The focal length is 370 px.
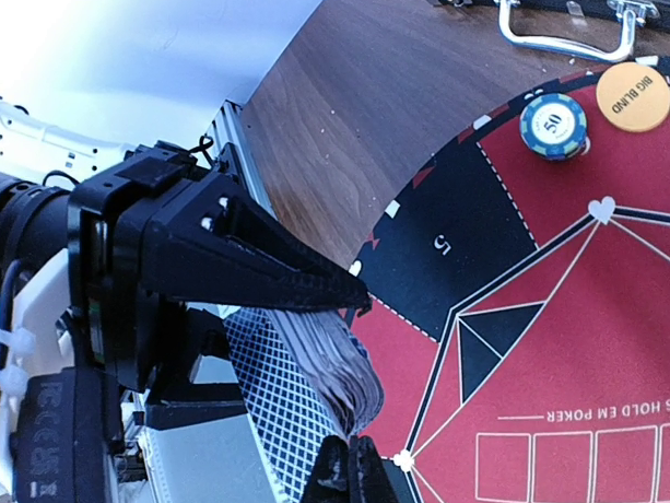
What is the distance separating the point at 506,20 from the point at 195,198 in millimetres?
248

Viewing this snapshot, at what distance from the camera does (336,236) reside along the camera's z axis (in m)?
0.326

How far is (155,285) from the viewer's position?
99 millimetres

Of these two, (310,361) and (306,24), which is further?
(306,24)

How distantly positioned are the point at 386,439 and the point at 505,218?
17.4cm

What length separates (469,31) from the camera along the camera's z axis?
257 millimetres

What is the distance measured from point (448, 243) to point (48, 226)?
0.738ft

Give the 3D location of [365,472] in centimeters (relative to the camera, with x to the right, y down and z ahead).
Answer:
(0.6, 4.8, 7.1)

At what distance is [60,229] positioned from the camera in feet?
0.353

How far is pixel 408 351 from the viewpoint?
24.8 centimetres

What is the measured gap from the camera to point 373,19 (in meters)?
0.347

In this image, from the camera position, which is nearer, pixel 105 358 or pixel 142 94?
pixel 105 358

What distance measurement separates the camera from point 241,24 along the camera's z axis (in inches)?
19.24

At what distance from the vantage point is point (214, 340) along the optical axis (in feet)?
0.533

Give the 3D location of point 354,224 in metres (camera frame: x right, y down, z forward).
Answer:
(0.017, -0.022, 0.311)

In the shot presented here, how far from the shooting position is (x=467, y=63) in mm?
255

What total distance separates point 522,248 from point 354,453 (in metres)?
0.171

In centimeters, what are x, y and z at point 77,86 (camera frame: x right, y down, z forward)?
(-40.7, -25.8, 44.8)

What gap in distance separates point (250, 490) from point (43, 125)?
1.484ft

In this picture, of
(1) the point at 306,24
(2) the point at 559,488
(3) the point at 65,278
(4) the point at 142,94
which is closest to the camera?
(3) the point at 65,278

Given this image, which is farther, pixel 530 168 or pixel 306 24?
pixel 306 24

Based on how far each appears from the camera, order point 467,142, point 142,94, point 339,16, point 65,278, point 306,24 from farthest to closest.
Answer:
point 142,94
point 306,24
point 339,16
point 467,142
point 65,278

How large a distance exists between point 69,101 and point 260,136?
1.120 feet
